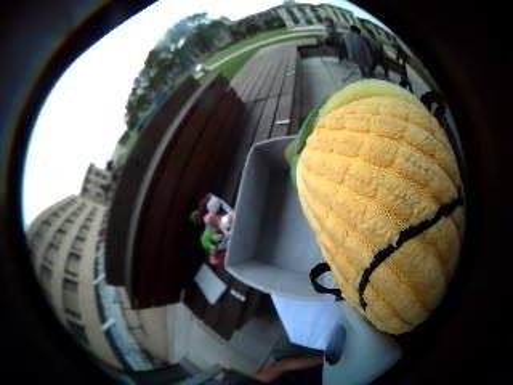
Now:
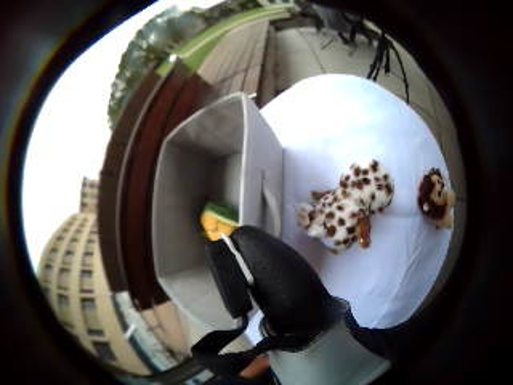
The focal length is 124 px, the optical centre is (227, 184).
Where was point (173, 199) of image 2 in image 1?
[251, 194]
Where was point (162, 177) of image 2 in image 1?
[247, 172]
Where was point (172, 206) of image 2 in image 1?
[250, 199]
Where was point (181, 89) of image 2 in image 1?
[220, 101]
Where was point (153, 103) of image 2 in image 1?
[194, 108]
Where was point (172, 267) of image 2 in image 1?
[238, 258]
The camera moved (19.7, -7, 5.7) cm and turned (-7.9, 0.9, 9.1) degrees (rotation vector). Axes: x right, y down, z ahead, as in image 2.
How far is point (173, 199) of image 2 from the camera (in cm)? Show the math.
Match in image 1: (251, 194)
Lens distortion: small
With the camera's turn undone = (251, 194) rotated by (7.9, -0.9, -9.1) degrees = (249, 173)
Parallax in x = 249 − 173 = 76 px
Pixels from centre = 249 − 227 = 22 px
Depth = (focal length × move right − pixels from centre × move ahead) / parallax = (124 × 19.7 − 22 × 5.7) / 76 = (2442.8 − 125.4) / 76 = 2317.4 / 76 = 30.5 cm
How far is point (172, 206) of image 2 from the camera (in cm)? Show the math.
Match in image 1: (250, 199)
Lens distortion: small
With the camera's turn undone = (250, 199) rotated by (7.9, -0.9, -9.1) degrees = (249, 178)
Parallax in x = 249 − 172 = 77 px
Pixels from centre = 249 − 227 = 22 px
Depth = (focal length × move right − pixels from centre × move ahead) / parallax = (124 × 19.7 − 22 × 5.7) / 77 = (2442.8 − 125.4) / 77 = 2317.4 / 77 = 30.1 cm
